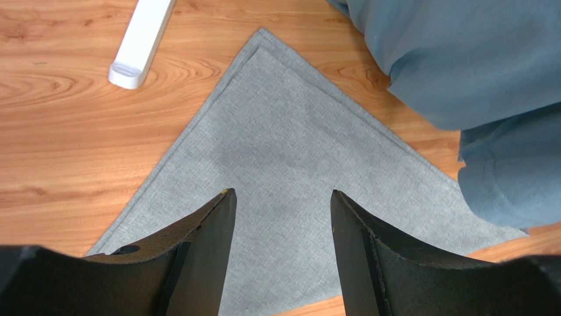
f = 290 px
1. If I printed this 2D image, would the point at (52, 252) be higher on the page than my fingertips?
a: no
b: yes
a
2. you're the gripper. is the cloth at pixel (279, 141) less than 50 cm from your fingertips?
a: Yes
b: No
a
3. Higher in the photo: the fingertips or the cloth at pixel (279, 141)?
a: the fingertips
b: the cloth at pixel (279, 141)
b
